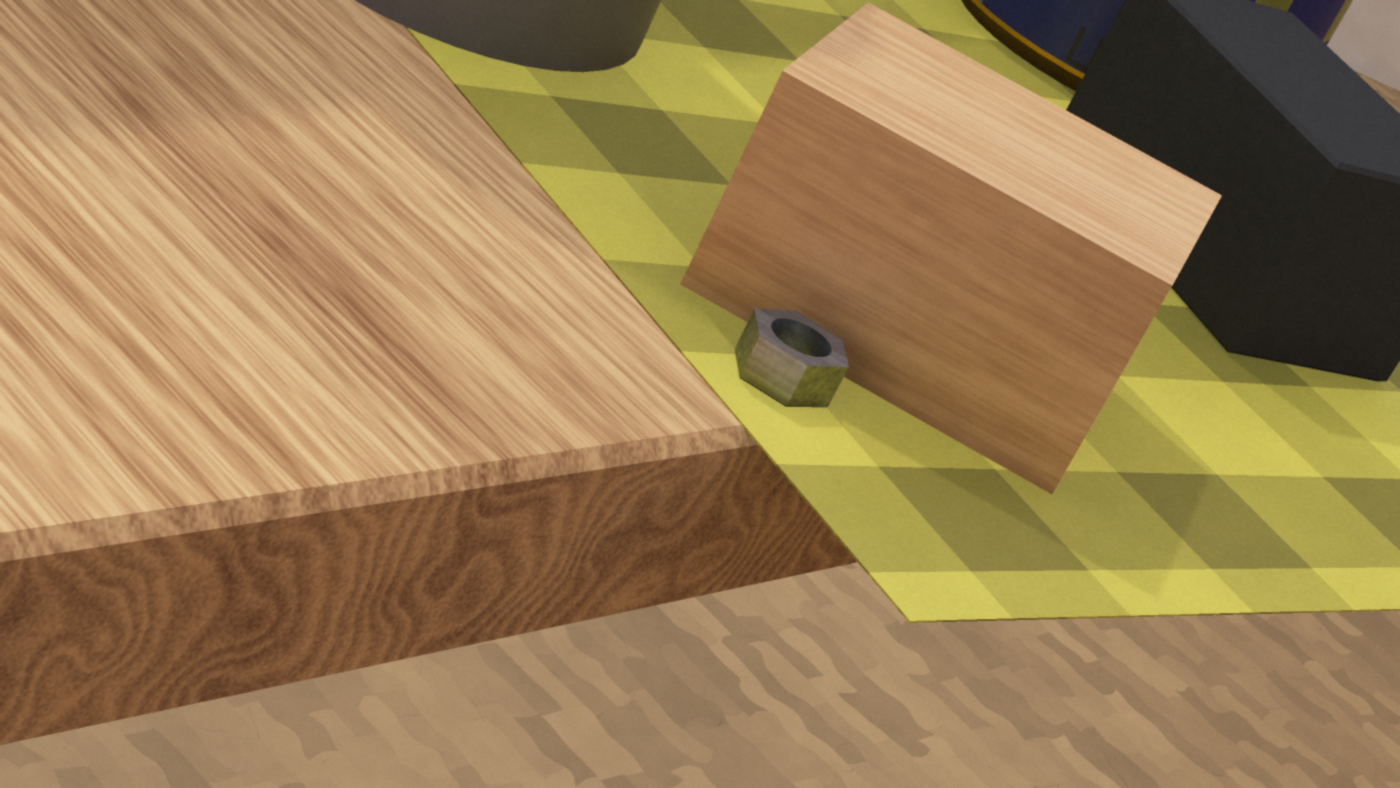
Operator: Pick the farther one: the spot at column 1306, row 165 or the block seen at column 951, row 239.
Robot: The spot at column 1306, row 165.
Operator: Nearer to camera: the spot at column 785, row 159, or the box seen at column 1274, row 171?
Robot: It looks like the spot at column 785, row 159 is nearer.
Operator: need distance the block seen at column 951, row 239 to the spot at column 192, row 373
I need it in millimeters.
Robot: Close to 107mm.
